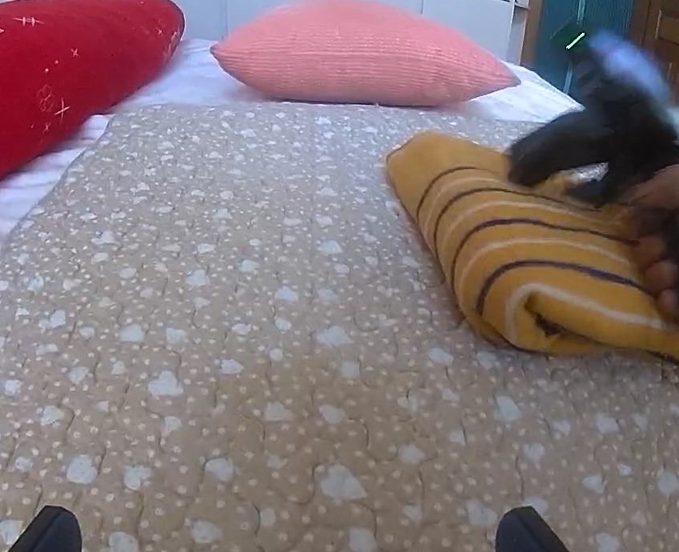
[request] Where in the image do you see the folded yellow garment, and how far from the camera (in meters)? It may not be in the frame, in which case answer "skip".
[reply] (x=527, y=254), 0.233 metres
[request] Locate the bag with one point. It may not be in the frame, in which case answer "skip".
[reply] skip
